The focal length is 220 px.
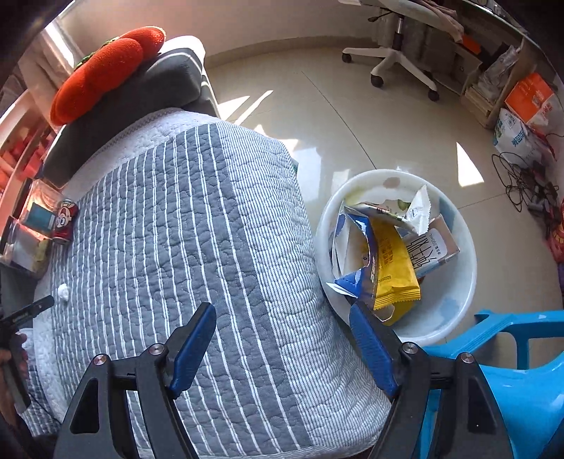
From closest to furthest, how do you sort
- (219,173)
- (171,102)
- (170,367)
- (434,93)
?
1. (170,367)
2. (219,173)
3. (171,102)
4. (434,93)

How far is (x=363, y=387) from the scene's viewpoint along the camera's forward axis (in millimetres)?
206

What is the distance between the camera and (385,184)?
224 millimetres

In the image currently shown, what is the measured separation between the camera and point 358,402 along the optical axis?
0.188 m

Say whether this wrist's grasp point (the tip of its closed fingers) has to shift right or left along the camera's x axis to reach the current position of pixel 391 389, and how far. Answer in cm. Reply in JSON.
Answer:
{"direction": "right", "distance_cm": 3.6}

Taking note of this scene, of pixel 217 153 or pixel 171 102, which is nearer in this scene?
pixel 217 153

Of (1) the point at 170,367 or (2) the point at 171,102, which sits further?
(2) the point at 171,102

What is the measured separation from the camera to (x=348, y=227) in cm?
19.7

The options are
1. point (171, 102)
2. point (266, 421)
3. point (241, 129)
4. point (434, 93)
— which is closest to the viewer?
point (266, 421)

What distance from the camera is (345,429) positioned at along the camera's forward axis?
16.5 cm

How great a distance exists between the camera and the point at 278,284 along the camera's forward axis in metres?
0.219

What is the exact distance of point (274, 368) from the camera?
0.626 feet

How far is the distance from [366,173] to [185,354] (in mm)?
225

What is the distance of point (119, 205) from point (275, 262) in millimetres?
293

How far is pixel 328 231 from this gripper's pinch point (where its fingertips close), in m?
0.090

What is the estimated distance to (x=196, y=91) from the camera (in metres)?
0.382

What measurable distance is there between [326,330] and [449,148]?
0.854m

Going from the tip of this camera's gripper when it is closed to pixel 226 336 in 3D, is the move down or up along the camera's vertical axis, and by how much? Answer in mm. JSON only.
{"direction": "down", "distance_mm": 56}

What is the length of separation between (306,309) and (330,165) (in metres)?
0.508

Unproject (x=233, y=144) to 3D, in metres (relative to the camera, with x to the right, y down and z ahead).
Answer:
(-0.075, -0.155, 0.293)

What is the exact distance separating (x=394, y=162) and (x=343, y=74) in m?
0.634

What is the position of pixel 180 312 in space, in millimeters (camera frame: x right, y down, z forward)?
(-119, 74, 224)

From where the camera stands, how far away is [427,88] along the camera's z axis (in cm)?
74.7

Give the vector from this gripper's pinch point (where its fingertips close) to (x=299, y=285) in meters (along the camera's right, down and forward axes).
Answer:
(0.015, 0.002, 0.091)

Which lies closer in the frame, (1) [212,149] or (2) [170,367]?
(2) [170,367]

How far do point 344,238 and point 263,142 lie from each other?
0.213m

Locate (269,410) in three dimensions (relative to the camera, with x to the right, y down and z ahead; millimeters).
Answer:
(-14, 164, 175)
